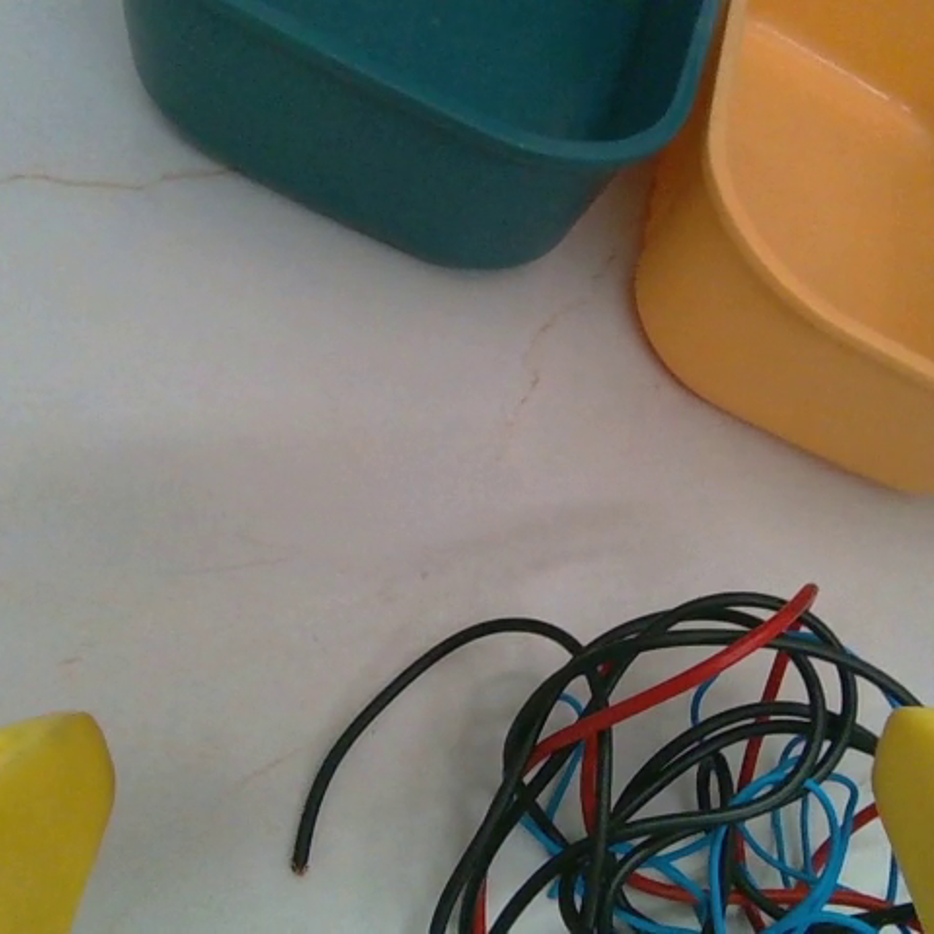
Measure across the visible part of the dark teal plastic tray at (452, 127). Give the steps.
Physical size ≈ 13.4 cm
Edges: (187, 134), (674, 134)
Apparent size = 674 - 187 = 487 px
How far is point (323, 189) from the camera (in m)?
0.214
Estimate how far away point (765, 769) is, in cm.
20.6
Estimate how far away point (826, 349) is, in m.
0.201
